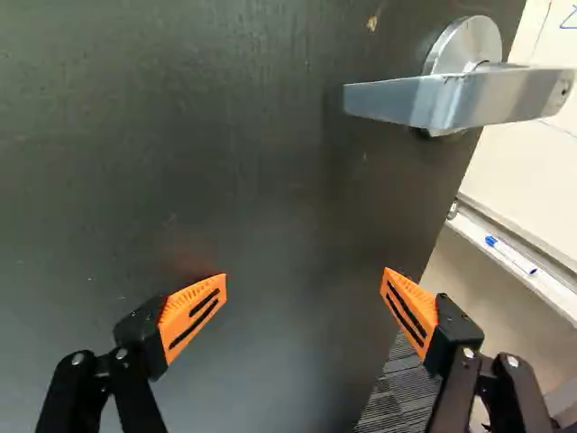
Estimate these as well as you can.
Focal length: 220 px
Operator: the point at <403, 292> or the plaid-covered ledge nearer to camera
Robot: I don't see the plaid-covered ledge anywhere in the frame.
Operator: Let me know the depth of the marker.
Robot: 473 millimetres
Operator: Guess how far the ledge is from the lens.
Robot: 414 millimetres
